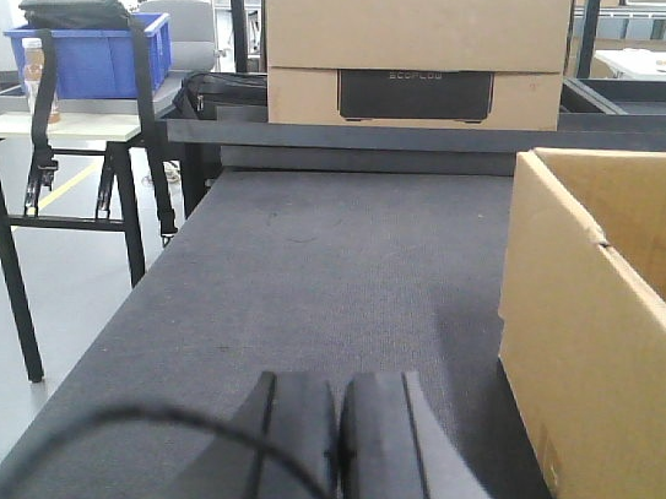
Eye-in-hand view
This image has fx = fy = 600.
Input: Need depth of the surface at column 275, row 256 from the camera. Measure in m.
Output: 0.732 metres
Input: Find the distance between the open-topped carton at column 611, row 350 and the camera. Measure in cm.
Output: 29.8 centimetres
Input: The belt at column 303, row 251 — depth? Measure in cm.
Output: 74.3 centimetres
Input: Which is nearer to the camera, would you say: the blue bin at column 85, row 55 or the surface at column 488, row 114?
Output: the surface at column 488, row 114
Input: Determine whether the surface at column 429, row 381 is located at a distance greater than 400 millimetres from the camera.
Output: yep
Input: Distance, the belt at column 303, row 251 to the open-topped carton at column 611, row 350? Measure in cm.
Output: 47.9 centimetres
